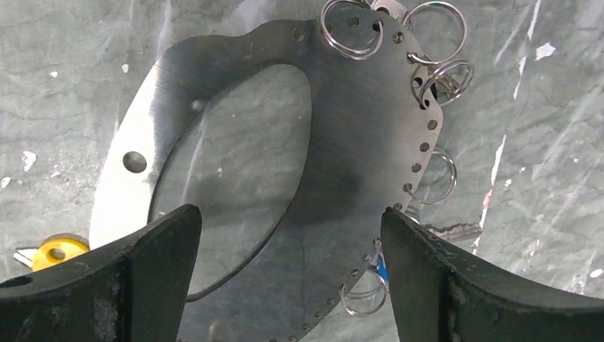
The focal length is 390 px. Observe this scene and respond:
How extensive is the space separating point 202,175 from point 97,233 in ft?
0.16

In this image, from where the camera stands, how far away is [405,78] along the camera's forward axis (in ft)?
0.48

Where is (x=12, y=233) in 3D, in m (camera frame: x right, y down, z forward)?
(-0.112, 0.024, 0.148)

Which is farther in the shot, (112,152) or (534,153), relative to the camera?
(534,153)

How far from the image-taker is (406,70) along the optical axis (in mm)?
144

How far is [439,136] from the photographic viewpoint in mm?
164

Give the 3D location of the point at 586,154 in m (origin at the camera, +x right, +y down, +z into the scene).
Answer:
(0.138, -0.008, 0.183)

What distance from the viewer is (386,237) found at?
0.14 meters

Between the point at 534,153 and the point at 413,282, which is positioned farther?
the point at 534,153

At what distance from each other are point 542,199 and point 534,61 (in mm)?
71

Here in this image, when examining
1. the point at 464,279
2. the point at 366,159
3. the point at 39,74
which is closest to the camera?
the point at 464,279

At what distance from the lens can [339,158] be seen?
0.514 feet

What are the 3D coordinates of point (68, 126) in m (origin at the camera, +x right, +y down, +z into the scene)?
(-0.083, -0.016, 0.136)

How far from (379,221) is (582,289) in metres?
0.15

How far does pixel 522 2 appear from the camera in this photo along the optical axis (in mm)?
148

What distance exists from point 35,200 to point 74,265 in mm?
75

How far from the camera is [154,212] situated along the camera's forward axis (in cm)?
15.6

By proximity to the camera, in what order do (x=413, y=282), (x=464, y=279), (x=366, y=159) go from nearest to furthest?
(x=464, y=279) → (x=413, y=282) → (x=366, y=159)

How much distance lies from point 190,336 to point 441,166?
14.1cm

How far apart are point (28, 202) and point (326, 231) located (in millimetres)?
118

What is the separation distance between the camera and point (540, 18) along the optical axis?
0.15m

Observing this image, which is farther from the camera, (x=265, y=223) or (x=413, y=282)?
(x=265, y=223)

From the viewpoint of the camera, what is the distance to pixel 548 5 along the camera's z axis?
15.0 centimetres
